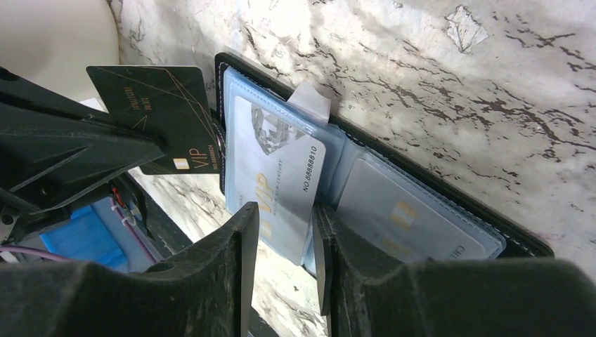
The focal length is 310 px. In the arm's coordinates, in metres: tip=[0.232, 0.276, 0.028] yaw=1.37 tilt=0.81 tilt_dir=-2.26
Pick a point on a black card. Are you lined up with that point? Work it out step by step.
Black card: at (165, 116)
Spot straight below the gripper: (290, 205)
Error right in the image ≈ -0.078 m
Error up in the image ≈ 0.032 m
Image right, in the arm's axes = (cos(yaw), sin(yaw)) = (cos(1.37), sin(1.37)) = (0.199, 0.980)
Image up, in the arm's axes = (-sin(yaw), cos(yaw)) = (-0.980, 0.199)
Move = error right × image right + error up × image up = -0.078 × (0.199, 0.980) + 0.032 × (-0.980, 0.199) = (-0.047, -0.070) m
New position = tip + move = (0.232, 0.276) + (-0.047, -0.070) = (0.185, 0.206) m
Distance to move = √((-0.047)² + (-0.070)²) = 0.084 m
Lined up (within 0.02 m)? 0.084 ≥ 0.02, so no
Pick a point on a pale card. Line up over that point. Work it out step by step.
Pale card: at (274, 169)
Spot straight below the gripper: (290, 205)
Error right in the image ≈ -0.009 m
Error up in the image ≈ 0.018 m
Image right, in the arm's axes = (cos(yaw), sin(yaw)) = (cos(1.37), sin(1.37)) = (0.199, 0.980)
Image up, in the arm's axes = (-sin(yaw), cos(yaw)) = (-0.980, 0.199)
Move = error right × image right + error up × image up = -0.009 × (0.199, 0.980) + 0.018 × (-0.980, 0.199) = (-0.019, -0.005) m
New position = tip + move = (0.232, 0.276) + (-0.019, -0.005) = (0.213, 0.271) m
Distance to move = √((-0.019)² + (-0.005)²) = 0.01965 m
Lined up to begin with (within 0.02 m)? 0.01965 < 0.02, so yes
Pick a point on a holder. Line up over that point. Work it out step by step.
Holder: at (342, 157)
Spot straight below the gripper: (290, 205)
Error right in the image ≈ 0.026 m
Error up in the image ≈ 0.035 m
Image right, in the arm's axes = (cos(yaw), sin(yaw)) = (cos(1.37), sin(1.37)) = (0.199, 0.980)
Image up, in the arm's axes = (-sin(yaw), cos(yaw)) = (-0.980, 0.199)
Move = error right × image right + error up × image up = 0.026 × (0.199, 0.980) + 0.035 × (-0.980, 0.199) = (-0.029, 0.032) m
New position = tip + move = (0.232, 0.276) + (-0.029, 0.032) = (0.203, 0.308) m
Distance to move = √((-0.029)² + 0.032²) = 0.043 m
Lined up to begin with (within 0.02 m)? 0.043 ≥ 0.02, so no
